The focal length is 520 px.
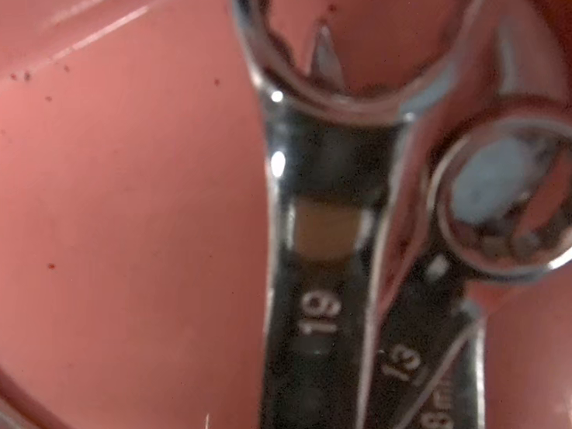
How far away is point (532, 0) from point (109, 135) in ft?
0.20

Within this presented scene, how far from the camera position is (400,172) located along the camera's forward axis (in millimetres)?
66

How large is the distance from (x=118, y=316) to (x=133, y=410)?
1.7cm

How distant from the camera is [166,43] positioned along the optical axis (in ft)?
0.25

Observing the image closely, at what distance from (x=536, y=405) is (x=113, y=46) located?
82 millimetres

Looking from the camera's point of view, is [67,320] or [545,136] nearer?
[545,136]

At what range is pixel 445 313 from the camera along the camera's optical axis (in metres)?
0.07

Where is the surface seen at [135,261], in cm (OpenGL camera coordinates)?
(-2.5, -0.8, -8.6)

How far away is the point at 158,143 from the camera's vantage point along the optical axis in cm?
8.1

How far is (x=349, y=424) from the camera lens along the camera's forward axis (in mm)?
73

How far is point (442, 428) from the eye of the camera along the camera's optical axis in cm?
7.8

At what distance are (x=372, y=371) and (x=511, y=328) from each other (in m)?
0.02

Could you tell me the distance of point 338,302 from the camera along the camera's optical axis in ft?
0.23

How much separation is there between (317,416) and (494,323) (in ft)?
0.10

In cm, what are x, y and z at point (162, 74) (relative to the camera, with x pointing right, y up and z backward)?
(-1.8, 1.9, -7.8)

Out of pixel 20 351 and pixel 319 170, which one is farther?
pixel 20 351

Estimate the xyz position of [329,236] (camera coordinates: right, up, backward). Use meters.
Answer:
(0.005, -0.003, -0.067)

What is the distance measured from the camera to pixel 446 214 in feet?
0.23

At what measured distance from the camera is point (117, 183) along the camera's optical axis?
83 mm

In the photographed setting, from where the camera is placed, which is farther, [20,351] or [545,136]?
[20,351]
